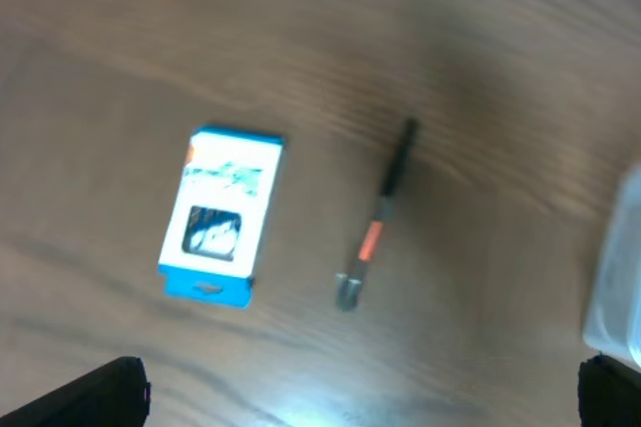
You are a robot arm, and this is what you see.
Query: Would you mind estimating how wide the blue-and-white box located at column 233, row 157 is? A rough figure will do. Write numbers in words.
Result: seventy-seven millimetres
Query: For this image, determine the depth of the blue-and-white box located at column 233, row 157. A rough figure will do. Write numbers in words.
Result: three hundred eighty-six millimetres
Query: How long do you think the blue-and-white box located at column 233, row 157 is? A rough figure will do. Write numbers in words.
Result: one hundred fifty-one millimetres
